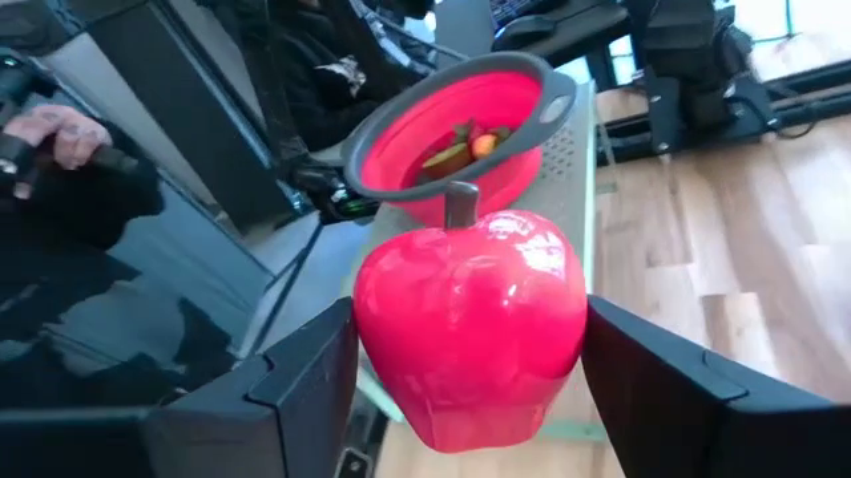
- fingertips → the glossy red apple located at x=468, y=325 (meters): 0.025
